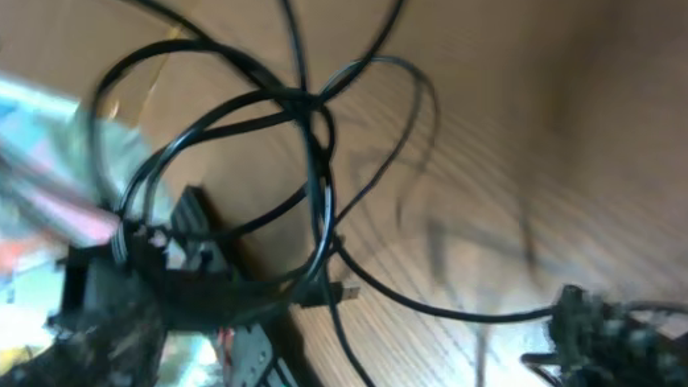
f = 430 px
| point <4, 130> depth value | 0.769 meters. |
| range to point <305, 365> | 0.383 meters. |
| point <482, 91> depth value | 0.319 meters. |
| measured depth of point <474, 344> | 0.281 meters. |
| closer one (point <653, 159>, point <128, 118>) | Point <653, 159>. |
